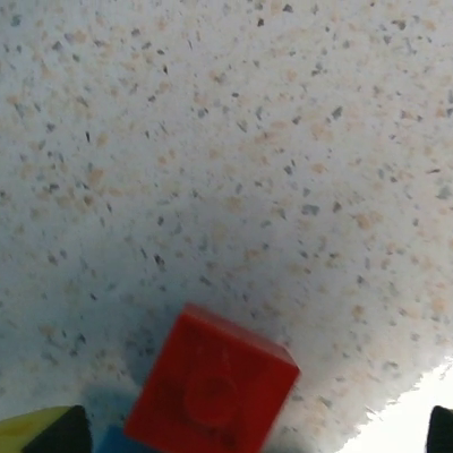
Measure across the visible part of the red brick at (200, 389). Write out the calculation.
Real span ≈ 3.1 cm
Edge pixels: (154, 366), (272, 424)
Apparent span = √((272 - 154)² + (424 - 366)²) = 131 px
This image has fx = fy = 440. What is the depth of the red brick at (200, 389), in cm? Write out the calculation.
Distance = focal length × real span / apparent span = 440 × 3.1 / 131 = 10.4 cm
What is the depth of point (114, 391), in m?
0.12
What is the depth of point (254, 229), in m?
0.12
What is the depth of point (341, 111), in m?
0.12
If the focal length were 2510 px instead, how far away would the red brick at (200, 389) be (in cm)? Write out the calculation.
Distance = focal length × real span / apparent span = 2510 × 3.1 / 131 = 59.4 cm
